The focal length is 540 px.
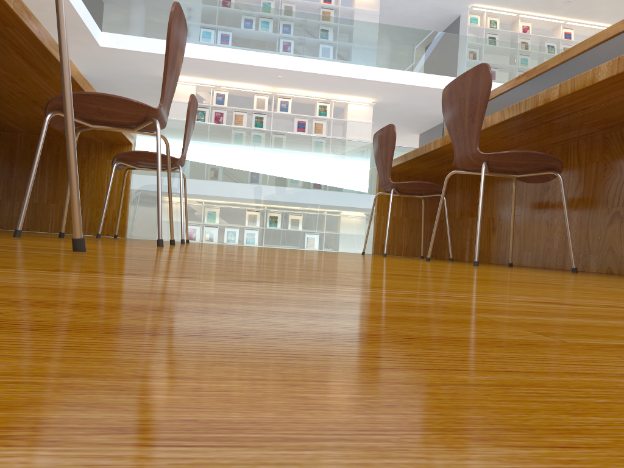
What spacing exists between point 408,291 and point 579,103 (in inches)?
65.0

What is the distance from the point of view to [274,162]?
355 cm

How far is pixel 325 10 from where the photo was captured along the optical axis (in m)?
9.81

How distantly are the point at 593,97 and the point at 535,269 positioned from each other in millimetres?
600

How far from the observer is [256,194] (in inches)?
138

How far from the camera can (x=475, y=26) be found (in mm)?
10236

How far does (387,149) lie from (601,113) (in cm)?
112

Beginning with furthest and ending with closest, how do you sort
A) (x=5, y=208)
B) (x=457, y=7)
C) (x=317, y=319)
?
(x=457, y=7)
(x=5, y=208)
(x=317, y=319)

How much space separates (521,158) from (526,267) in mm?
596

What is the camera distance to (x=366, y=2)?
9.93 metres

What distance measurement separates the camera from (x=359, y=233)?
3695 mm

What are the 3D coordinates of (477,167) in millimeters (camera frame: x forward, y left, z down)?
(1974, -604, -241)

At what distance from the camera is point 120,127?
1.62m

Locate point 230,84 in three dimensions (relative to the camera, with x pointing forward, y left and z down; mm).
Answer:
(9448, 1422, -2616)

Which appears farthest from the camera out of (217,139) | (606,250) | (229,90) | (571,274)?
(229,90)

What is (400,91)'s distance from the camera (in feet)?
30.1

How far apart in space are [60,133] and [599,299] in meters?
3.09

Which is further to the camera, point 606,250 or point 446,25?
point 446,25

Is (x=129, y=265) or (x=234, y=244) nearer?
(x=129, y=265)

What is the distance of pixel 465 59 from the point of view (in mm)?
9080

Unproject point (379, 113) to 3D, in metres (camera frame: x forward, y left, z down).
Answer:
(10.77, -1.35, -2.40)

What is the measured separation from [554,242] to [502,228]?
465mm

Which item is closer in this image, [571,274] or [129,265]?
[129,265]
